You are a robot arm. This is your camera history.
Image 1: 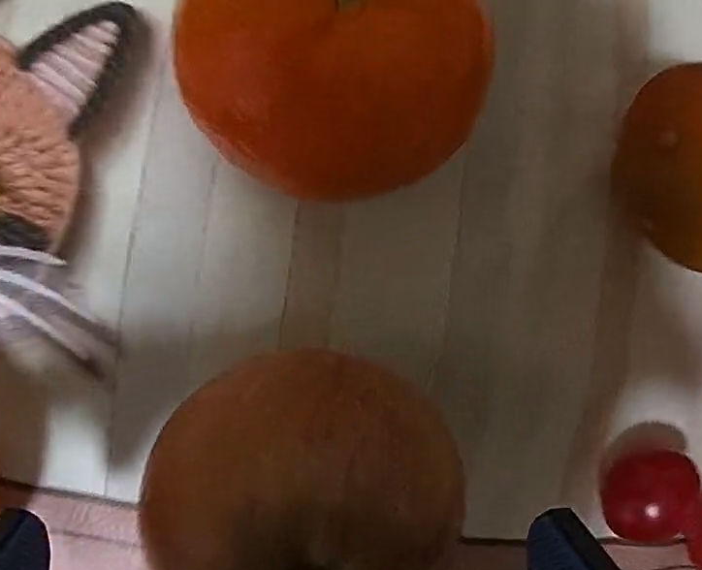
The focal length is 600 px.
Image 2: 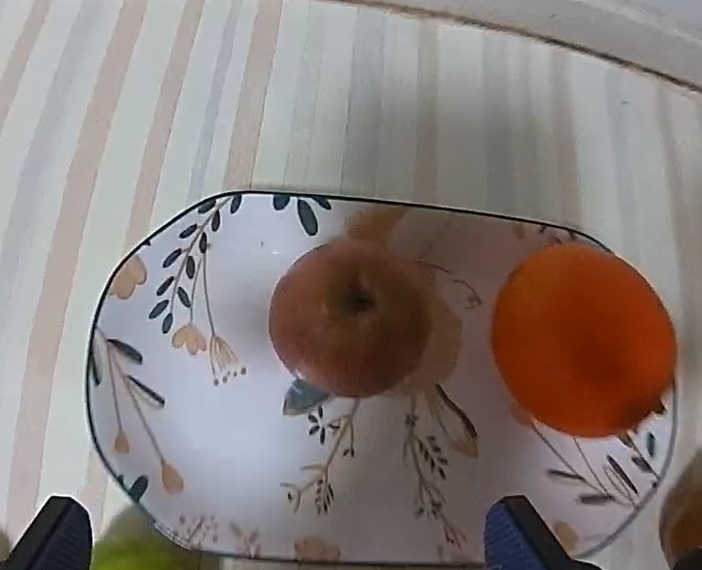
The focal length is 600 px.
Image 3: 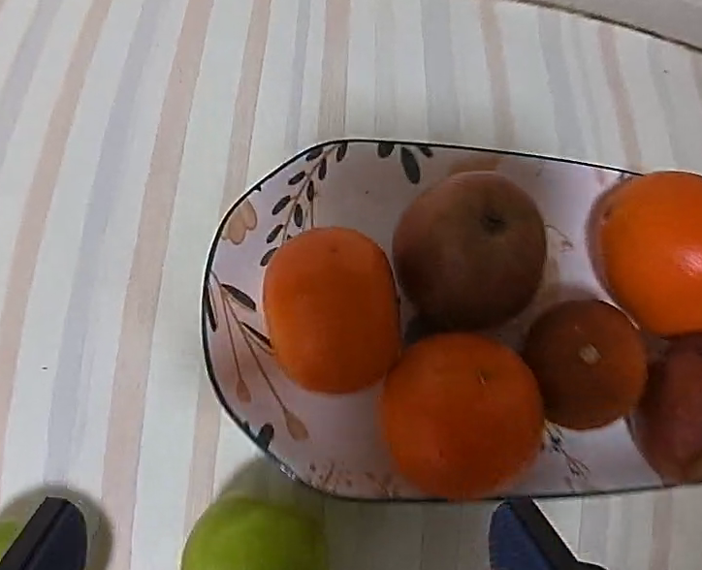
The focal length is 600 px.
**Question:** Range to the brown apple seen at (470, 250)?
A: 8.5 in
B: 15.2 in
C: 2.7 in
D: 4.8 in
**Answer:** A

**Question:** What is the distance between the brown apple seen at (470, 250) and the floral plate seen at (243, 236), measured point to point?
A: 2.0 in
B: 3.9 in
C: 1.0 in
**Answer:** B

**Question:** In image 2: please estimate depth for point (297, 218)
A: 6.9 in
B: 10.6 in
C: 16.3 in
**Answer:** B

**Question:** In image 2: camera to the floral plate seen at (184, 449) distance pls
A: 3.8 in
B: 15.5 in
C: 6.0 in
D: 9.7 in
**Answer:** D

